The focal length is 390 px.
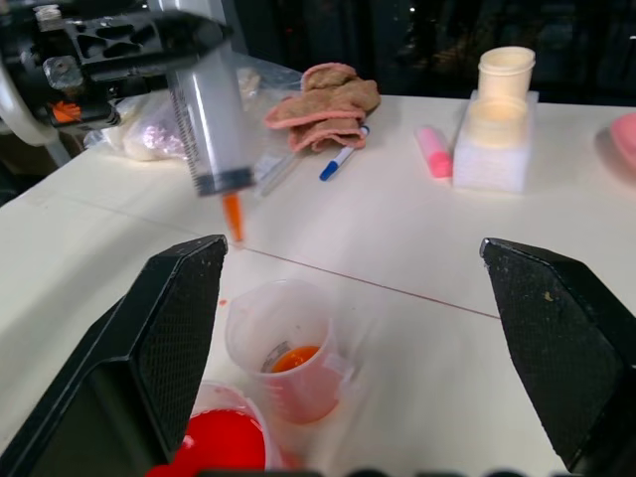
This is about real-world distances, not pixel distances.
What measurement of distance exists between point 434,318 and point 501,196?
18.1 cm

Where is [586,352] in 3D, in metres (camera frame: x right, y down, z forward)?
(0.045, 0.019, 0.064)

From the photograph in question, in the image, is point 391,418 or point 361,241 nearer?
point 391,418

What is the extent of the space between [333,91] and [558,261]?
0.55m

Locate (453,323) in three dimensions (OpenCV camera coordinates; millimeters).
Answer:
(122, 75, 341)

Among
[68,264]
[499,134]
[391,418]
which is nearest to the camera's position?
[391,418]

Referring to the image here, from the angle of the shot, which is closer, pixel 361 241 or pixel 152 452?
pixel 152 452

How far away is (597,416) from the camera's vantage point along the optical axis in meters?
0.06

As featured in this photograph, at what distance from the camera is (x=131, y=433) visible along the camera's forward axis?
0.202 ft

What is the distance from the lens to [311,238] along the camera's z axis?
45.7 centimetres

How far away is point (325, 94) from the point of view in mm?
583

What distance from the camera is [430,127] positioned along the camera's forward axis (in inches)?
22.20

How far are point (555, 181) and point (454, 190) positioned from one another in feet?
0.35

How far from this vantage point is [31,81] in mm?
152

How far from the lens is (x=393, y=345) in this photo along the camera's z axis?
0.34 meters

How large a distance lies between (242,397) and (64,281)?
387mm

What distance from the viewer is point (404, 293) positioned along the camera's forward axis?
1.235ft

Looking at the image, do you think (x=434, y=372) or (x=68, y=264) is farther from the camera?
(x=68, y=264)

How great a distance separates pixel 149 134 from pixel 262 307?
434mm

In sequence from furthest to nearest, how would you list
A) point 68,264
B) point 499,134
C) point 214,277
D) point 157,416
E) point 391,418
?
point 68,264
point 499,134
point 391,418
point 214,277
point 157,416

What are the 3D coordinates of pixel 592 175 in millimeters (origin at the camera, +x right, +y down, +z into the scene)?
(307, -68, 431)

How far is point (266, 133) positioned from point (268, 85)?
127mm

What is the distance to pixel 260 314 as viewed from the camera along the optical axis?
0.31 meters
